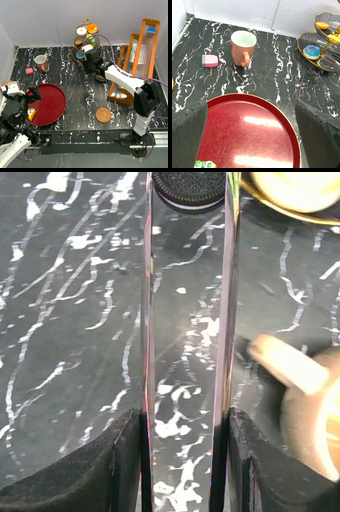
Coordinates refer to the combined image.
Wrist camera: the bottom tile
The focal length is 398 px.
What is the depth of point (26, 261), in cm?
28.9
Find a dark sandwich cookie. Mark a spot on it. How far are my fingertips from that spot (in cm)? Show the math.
Where the fingertips would meet: pixel (184, 417), depth ≈ 14.9 cm
Dark sandwich cookie: pixel (188, 179), depth ≈ 16.3 cm
Ahead = object depth − fingertip depth = 16.3 − 14.9 = 1.4 cm
Right of the fingertips ≈ 0.1 cm
Down from the fingertips ≈ -9.6 cm
Distance = √(ahead² + right² + down²) = √(1.4² + 0.1² + (-9.6)²) = 9.7 cm
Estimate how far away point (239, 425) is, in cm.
12.1
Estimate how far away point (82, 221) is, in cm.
29.0
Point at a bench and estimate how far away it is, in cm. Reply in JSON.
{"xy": [45, 284], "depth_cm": 29.0}
